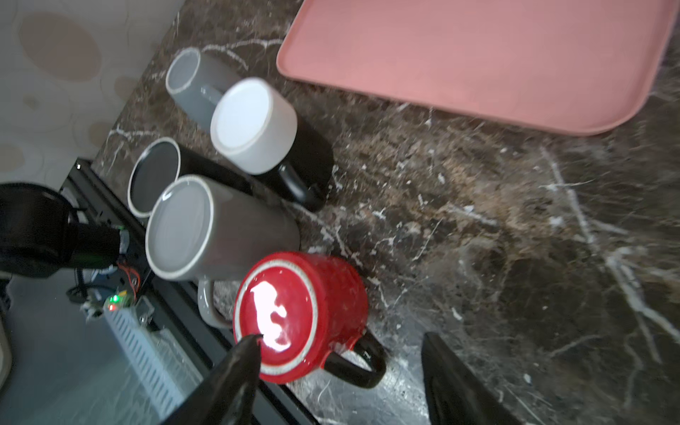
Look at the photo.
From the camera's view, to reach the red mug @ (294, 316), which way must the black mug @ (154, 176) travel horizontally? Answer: right
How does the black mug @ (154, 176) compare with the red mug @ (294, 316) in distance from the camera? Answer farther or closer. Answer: farther
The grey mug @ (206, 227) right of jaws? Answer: no
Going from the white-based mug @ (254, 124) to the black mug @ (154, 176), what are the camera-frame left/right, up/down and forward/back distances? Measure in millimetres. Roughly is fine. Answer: 119 left; 33 down; 49 forward
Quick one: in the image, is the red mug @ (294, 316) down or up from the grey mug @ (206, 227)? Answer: down
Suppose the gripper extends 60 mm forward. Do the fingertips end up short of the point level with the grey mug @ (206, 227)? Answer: yes
